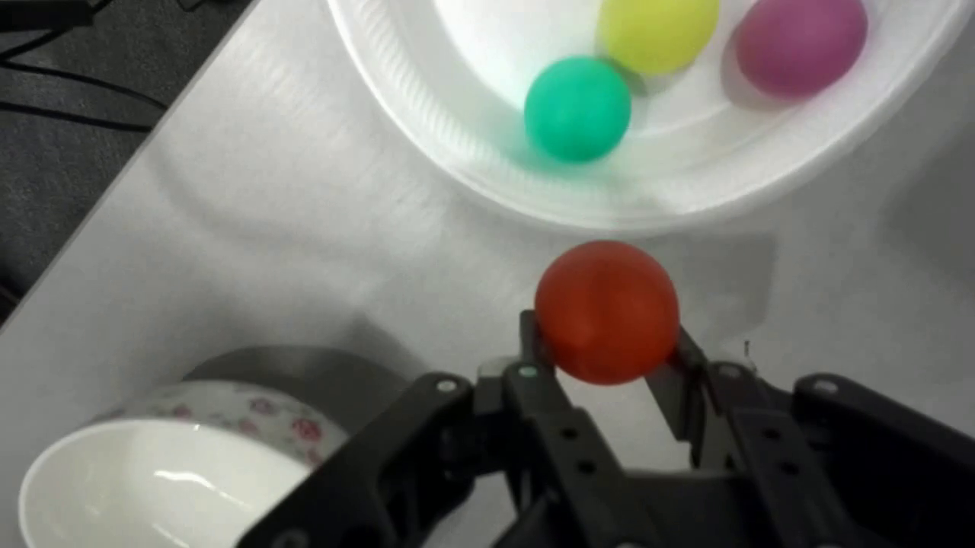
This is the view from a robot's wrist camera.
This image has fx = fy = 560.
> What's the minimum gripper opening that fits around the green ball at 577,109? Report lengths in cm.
3.9 cm
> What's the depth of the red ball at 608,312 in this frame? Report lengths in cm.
14.4 cm
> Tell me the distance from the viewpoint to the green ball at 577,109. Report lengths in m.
0.195 m
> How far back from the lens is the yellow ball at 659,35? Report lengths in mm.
187 mm
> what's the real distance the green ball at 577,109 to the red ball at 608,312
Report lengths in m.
0.084 m
